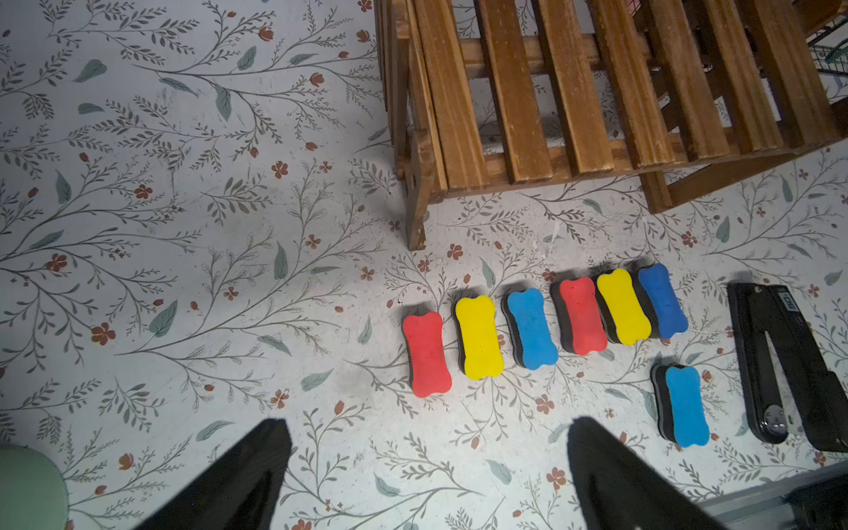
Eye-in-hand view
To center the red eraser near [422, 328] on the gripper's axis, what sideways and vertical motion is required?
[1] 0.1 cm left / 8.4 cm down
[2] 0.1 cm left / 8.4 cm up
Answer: [1]
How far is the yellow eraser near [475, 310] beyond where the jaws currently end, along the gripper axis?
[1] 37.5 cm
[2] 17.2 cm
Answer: [2]
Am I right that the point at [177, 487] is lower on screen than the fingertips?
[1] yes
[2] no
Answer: [1]
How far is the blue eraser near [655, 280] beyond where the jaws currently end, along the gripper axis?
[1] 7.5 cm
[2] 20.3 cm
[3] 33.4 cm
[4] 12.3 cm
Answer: [2]
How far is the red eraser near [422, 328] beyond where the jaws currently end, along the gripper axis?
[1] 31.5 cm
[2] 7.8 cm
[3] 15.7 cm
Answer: [3]
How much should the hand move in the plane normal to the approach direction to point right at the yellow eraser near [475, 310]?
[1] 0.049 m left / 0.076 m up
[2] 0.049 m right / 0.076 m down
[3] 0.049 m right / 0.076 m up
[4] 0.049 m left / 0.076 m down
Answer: [2]
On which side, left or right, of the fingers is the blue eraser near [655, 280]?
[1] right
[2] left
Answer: [1]
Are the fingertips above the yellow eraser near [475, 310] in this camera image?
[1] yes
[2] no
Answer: [2]
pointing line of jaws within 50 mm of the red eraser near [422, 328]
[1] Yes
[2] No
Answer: [2]
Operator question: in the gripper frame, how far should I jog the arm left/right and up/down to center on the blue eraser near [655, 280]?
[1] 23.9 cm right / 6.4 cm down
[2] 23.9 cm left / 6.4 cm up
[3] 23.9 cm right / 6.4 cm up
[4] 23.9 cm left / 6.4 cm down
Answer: [1]
